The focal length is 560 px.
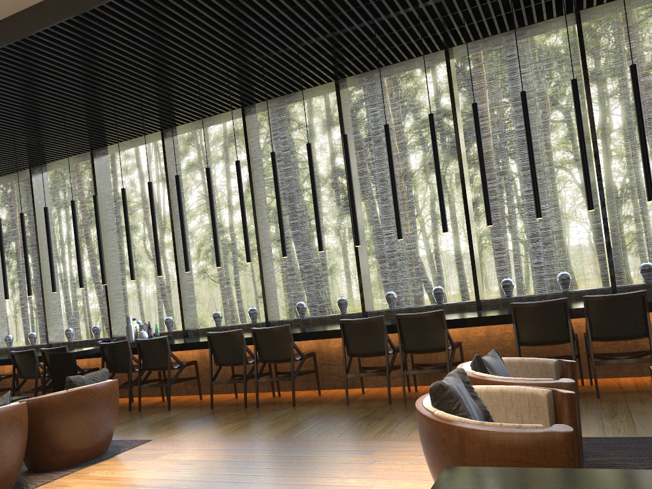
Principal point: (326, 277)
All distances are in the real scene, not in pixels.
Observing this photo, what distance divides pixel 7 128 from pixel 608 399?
27.0ft

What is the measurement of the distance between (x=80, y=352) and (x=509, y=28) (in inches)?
251

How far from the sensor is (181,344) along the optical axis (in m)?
6.86

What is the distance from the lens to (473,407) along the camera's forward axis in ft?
7.60

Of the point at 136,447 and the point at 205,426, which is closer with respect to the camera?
the point at 136,447

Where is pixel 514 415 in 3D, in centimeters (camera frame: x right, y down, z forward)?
(83, 61, 250)

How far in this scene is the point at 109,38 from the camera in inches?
230

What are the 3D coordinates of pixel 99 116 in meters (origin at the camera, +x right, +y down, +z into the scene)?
(-3.20, -2.27, 7.96)

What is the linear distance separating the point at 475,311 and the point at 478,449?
452 cm

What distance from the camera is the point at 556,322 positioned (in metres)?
4.74

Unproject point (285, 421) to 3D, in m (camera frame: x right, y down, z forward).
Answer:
(-0.36, 1.28, 5.05)

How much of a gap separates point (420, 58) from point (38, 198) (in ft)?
23.4

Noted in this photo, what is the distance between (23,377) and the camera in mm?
7466

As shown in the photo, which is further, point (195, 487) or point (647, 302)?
point (647, 302)

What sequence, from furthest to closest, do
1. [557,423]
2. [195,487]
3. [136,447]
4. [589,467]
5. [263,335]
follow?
[263,335] > [136,447] > [195,487] > [589,467] > [557,423]

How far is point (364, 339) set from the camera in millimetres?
5443

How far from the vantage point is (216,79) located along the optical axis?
23.7ft

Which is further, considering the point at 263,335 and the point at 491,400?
the point at 263,335

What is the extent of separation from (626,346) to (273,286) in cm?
463

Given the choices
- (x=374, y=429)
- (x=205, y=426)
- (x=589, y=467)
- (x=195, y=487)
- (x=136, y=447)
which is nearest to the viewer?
(x=589, y=467)

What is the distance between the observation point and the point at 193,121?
8.56 meters

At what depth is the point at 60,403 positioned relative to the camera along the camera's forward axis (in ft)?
13.7

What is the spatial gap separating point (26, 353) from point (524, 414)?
6798 mm
